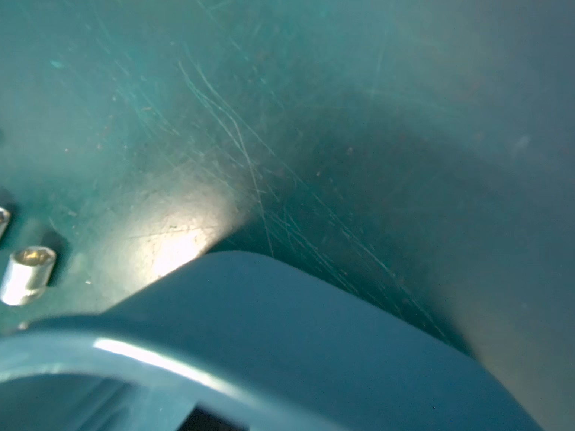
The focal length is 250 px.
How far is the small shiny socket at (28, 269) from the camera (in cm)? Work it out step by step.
True size ≈ 2.6 cm
Opposite edges: (17, 305), (36, 245)
Size in pixels = sqrt((36 - 17)^2 + (305 - 245)^2) = 63 px
Depth = focal length * true size / size in pixels = 250 * 2.6 / 63 = 10.3 cm
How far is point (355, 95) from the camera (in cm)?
8.6
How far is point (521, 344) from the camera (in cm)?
9.0
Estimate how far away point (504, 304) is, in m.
0.089
